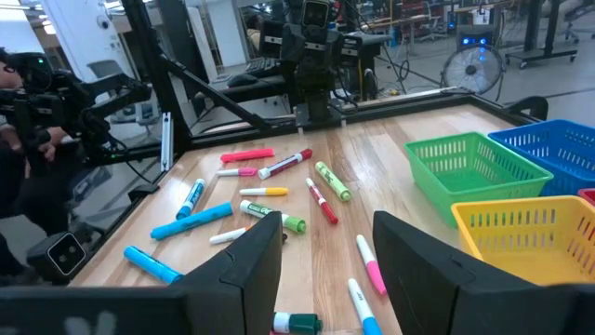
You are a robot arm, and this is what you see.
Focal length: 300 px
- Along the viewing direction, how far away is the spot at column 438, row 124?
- About 64.4 centimetres
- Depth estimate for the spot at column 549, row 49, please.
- About 369.0 centimetres
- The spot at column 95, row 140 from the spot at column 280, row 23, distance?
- About 58.9 centimetres
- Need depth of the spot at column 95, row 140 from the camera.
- About 78.8 centimetres
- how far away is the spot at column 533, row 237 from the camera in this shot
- About 29.3 centimetres
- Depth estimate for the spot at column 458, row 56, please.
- About 321.7 centimetres
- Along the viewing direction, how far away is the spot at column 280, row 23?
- About 54.2 centimetres
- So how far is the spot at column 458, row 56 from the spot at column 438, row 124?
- About 314.7 centimetres
